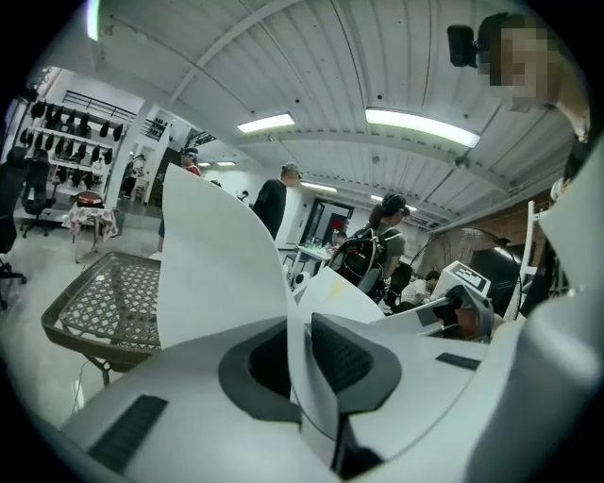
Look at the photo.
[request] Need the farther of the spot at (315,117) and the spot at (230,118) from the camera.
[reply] the spot at (230,118)
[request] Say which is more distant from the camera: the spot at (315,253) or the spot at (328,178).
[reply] the spot at (328,178)
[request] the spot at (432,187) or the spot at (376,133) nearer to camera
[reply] the spot at (376,133)
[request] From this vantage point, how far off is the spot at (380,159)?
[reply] 2.38 metres
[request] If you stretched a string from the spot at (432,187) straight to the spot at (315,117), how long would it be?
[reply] 2.73 metres
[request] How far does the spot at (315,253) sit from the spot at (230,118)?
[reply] 3.47 metres
